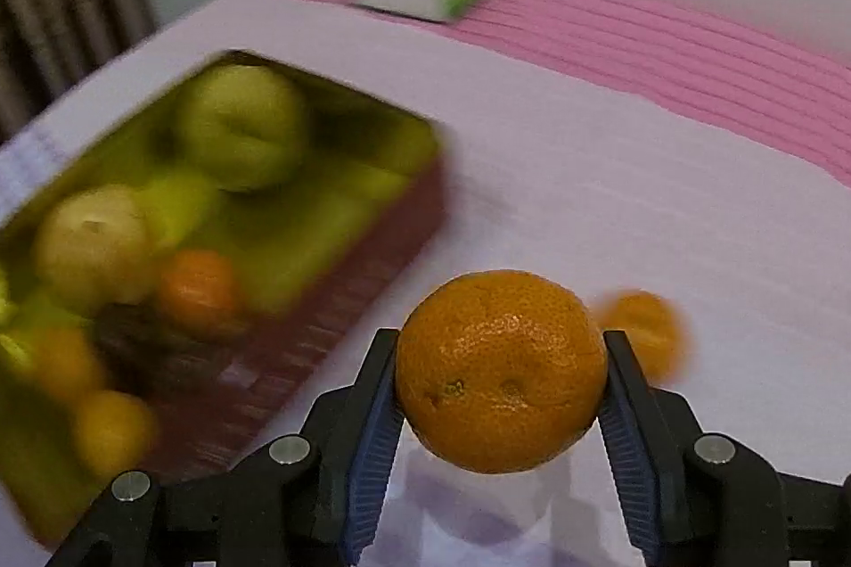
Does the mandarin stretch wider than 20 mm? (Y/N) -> Y
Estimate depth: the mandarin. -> 94 mm
